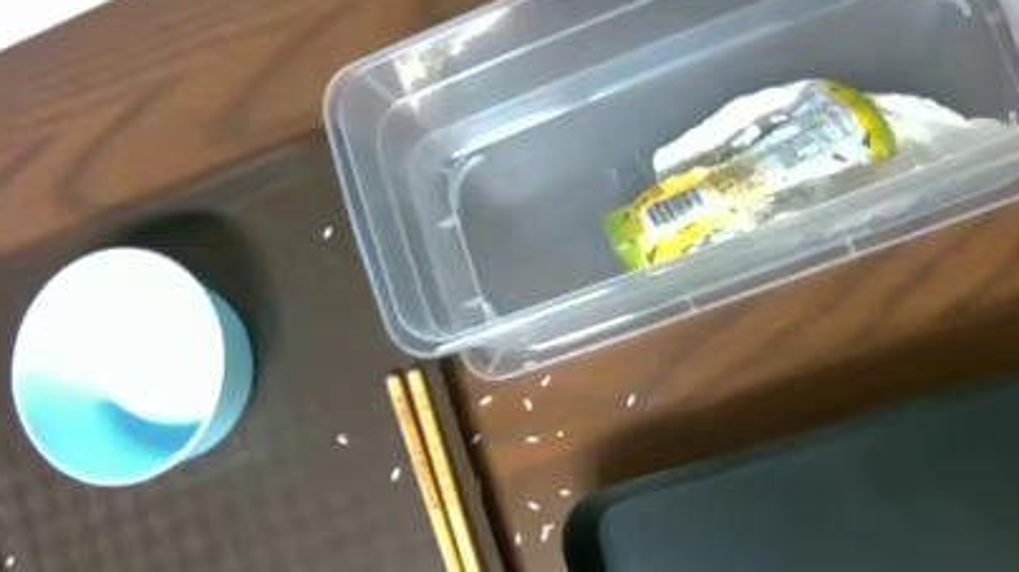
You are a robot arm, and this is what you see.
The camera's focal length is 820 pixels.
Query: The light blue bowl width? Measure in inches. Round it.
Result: 5 inches.
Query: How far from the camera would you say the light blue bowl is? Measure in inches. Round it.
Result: 18 inches.
